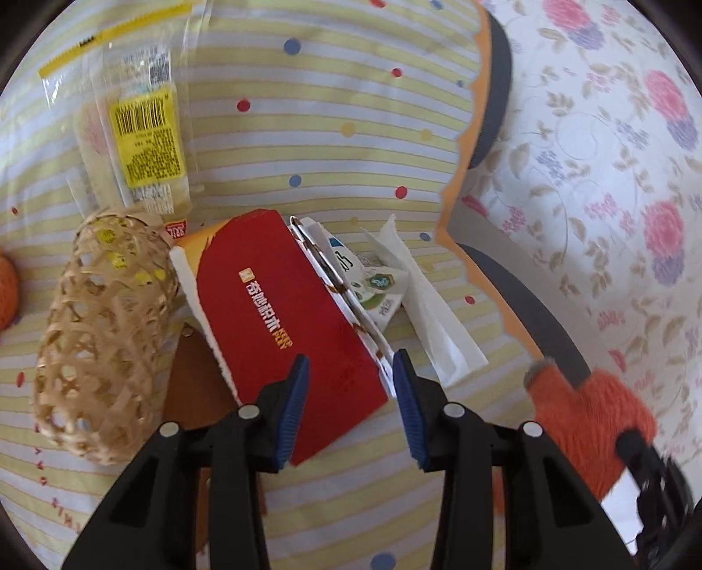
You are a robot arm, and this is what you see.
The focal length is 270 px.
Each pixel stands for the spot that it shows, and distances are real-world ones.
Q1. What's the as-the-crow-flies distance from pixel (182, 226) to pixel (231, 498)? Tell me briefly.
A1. Pixel (182, 226) and pixel (231, 498) sit about 188 millimetres from each other.

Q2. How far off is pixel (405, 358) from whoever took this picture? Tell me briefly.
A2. Pixel (405, 358) lies at roughly 109 millimetres from the camera.

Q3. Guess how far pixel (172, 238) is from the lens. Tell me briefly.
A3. Measured from the camera, pixel (172, 238) is 149 millimetres away.

